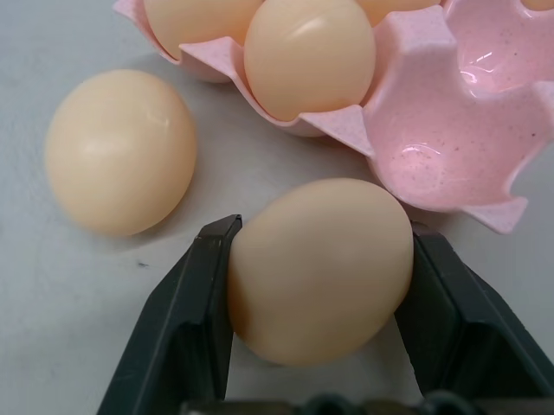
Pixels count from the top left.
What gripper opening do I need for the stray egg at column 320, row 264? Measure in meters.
0.040 metres
